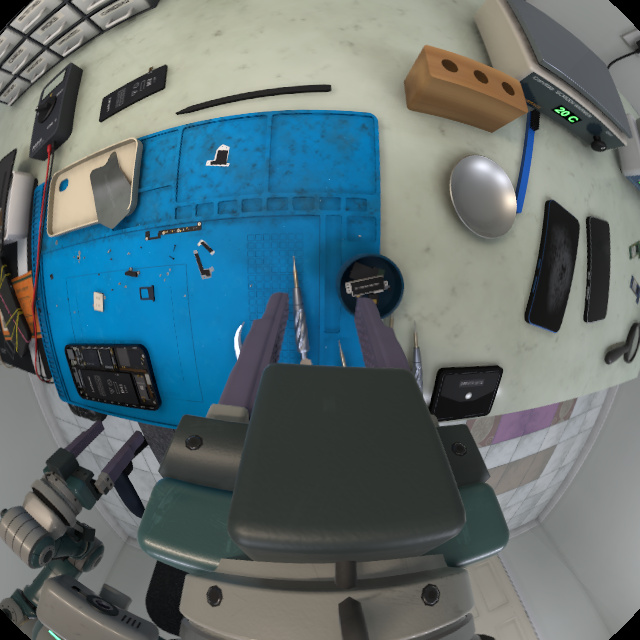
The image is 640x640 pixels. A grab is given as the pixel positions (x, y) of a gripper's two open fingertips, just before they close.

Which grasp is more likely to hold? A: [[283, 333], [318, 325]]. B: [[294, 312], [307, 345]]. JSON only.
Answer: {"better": "A", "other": "too_narrow"}

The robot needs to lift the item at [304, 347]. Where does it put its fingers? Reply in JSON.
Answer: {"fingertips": [[279, 310], [318, 306]]}

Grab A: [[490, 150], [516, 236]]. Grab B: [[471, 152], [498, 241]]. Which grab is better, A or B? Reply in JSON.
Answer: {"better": "B", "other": "slips"}

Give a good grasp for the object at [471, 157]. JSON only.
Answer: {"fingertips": [[461, 153], [495, 242]]}

